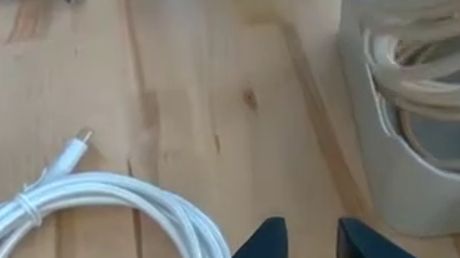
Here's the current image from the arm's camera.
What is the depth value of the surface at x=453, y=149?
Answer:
Approximately 293 millimetres
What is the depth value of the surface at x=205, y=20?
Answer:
Approximately 381 millimetres
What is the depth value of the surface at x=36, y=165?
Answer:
Approximately 311 millimetres
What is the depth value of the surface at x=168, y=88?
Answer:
Approximately 343 millimetres
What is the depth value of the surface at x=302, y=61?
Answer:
Approximately 353 millimetres
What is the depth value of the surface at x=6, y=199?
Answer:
Approximately 297 millimetres
